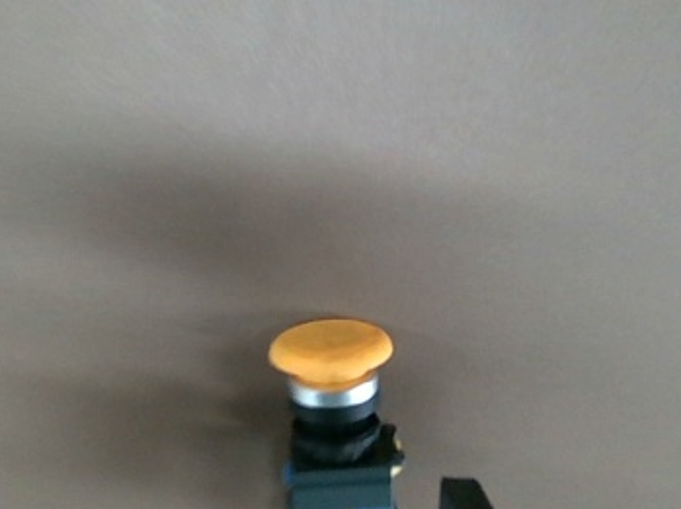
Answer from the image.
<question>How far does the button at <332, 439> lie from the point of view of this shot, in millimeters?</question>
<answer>about 243 millimeters</answer>
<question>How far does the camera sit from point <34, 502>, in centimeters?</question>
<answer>about 26.5 centimeters</answer>
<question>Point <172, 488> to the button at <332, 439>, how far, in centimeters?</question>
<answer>about 6.7 centimeters</answer>
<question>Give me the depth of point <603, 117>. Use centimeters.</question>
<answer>about 25.3 centimeters</answer>
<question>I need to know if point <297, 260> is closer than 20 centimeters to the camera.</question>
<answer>no</answer>
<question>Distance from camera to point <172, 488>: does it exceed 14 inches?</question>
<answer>no</answer>
